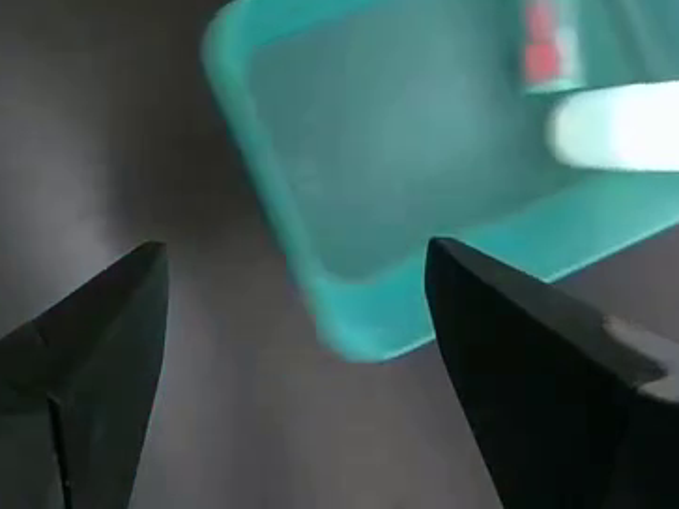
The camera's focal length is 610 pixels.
Prompt: How distant is the teal bin seen at (408, 191) from the gripper fingertips? Answer in cm. Round it.
Response: Around 16 centimetres, I'd say.

